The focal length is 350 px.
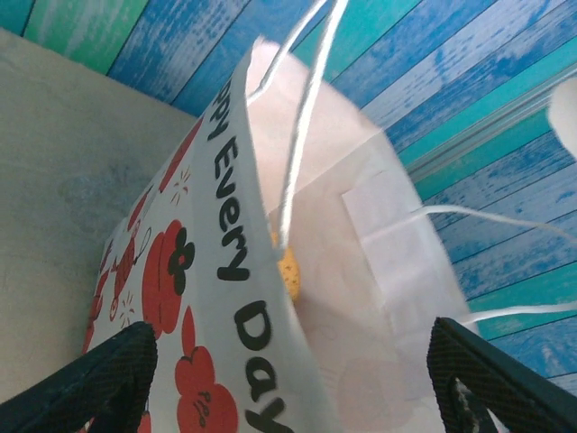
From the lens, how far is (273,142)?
263 millimetres

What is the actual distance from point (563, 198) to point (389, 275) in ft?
1.994

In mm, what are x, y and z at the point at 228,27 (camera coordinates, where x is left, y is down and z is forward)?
(81, -250, 462)

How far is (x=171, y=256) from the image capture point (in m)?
0.170

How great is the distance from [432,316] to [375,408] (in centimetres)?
6.5

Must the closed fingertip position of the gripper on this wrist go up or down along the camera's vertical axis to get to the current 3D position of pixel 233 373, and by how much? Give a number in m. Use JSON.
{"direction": "down", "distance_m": 0.021}

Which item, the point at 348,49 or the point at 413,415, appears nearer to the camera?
the point at 413,415

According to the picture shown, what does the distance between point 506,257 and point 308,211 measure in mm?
575

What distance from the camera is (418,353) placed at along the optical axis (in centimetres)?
20.2

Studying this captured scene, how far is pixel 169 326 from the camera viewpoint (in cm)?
15.9

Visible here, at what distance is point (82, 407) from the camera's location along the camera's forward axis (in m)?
0.064

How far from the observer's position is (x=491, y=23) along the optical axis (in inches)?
21.48

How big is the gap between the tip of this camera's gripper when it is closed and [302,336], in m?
0.012

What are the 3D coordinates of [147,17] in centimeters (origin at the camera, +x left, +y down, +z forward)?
(17.5, -24.5, 42.8)

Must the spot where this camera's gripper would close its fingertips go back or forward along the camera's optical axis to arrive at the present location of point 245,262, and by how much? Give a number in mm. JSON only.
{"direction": "forward", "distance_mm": 32}

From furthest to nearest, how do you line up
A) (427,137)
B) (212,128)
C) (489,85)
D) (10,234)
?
1. (427,137)
2. (489,85)
3. (10,234)
4. (212,128)

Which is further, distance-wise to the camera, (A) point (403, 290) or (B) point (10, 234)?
(B) point (10, 234)

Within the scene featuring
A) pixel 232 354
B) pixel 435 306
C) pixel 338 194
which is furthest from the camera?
pixel 338 194

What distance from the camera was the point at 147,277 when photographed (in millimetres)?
187

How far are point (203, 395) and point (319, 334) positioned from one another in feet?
0.422

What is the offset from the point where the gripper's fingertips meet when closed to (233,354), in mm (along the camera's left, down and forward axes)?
(20, 15, 27)

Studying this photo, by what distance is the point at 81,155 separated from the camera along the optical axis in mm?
379

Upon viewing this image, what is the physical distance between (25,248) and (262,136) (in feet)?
0.747

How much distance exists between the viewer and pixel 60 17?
1.326 feet

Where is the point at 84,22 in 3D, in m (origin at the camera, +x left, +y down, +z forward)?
(0.245, -0.232, 0.414)

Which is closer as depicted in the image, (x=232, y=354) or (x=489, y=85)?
(x=232, y=354)

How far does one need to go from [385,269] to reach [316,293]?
5.6cm
